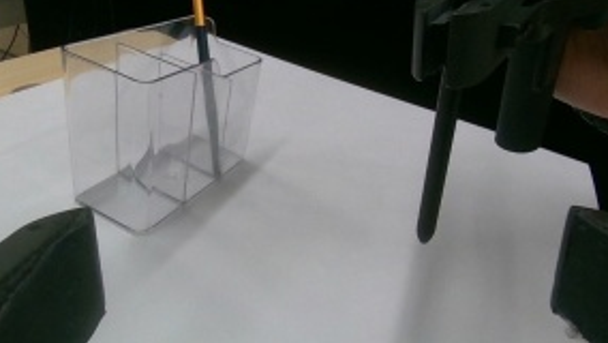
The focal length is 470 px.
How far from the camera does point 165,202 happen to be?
289 millimetres

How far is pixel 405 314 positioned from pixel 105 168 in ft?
0.64

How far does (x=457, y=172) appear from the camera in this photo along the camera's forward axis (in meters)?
0.44

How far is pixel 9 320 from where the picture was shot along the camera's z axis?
58mm

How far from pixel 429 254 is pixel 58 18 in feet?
4.21

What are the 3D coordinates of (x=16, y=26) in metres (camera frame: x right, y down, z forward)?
(-1.019, -0.511, 1.609)

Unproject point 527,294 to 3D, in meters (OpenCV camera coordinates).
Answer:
(0.150, 0.083, 0.314)

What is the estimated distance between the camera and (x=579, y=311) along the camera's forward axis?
0.08m

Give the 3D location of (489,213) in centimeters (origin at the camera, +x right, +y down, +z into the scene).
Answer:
(15.3, 3.5, 39.2)

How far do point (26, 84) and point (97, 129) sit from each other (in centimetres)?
26.0

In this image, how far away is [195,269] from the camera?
266 millimetres

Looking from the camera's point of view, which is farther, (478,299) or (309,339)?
(478,299)

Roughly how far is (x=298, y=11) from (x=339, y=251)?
81.8 centimetres

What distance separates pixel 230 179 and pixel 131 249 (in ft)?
0.34

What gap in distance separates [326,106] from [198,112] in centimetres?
24.7

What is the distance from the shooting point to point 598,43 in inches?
8.65

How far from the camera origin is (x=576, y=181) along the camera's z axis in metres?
0.48

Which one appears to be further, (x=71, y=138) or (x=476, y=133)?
(x=476, y=133)

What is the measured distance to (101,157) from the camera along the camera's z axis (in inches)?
10.35

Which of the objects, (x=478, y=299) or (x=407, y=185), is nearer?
(x=478, y=299)

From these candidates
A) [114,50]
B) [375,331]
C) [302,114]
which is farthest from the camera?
[302,114]

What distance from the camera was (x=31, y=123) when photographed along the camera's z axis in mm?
357

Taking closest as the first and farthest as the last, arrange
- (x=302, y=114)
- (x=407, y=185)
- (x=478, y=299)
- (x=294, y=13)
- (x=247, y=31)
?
(x=478, y=299)
(x=407, y=185)
(x=302, y=114)
(x=294, y=13)
(x=247, y=31)
